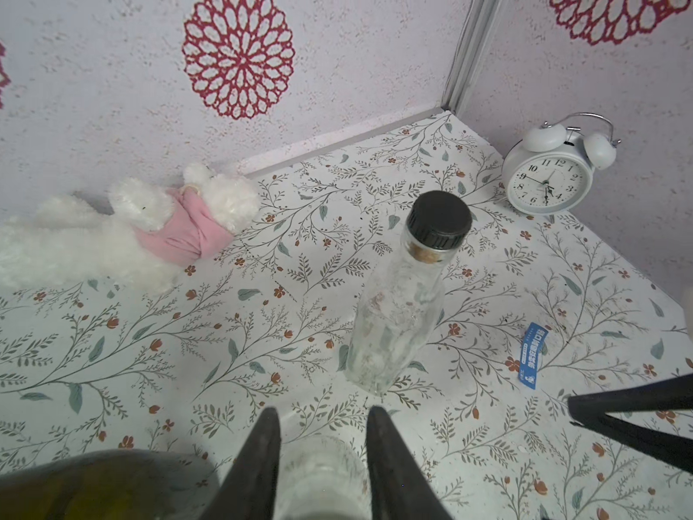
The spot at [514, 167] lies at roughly 456 millimetres from the camera.
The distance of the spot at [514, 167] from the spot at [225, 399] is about 502 millimetres.
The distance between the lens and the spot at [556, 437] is 334 millimetres.
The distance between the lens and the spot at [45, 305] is 379 millimetres.
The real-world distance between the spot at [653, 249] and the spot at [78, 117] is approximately 863 millimetres.
